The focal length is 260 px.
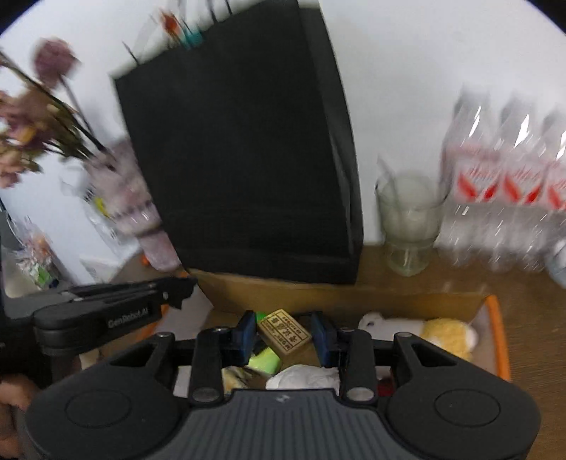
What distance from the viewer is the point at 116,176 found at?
0.308m

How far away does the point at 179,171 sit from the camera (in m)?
0.274

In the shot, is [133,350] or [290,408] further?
[133,350]

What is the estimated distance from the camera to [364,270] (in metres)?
0.340

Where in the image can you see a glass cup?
(407, 219)

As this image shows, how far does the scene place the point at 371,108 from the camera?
0.833 ft

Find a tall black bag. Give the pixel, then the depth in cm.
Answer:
(248,159), 23.4 cm

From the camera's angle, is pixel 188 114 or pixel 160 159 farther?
pixel 160 159

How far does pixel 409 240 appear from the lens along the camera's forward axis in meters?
0.276

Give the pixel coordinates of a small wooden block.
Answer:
[285, 331]

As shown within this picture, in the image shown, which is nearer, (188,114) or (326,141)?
(326,141)

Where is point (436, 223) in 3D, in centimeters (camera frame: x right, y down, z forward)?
(17.1, -3.6, 26.0)

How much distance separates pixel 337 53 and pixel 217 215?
9.20 inches

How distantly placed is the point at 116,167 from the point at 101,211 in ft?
0.718

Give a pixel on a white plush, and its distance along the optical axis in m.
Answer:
[382,324], 0.218 m

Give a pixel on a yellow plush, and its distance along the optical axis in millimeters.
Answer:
(449, 334), 178 millimeters

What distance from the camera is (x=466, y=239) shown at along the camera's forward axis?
11.14 inches

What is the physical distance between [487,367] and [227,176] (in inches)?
11.82

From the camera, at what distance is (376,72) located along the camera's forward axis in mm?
221

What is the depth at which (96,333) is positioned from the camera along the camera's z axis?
11.6 cm

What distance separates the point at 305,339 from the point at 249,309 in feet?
0.623

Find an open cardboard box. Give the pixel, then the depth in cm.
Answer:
(340, 294), 24.1 cm

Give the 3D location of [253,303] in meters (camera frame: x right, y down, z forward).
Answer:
(-0.035, 0.055, 0.296)
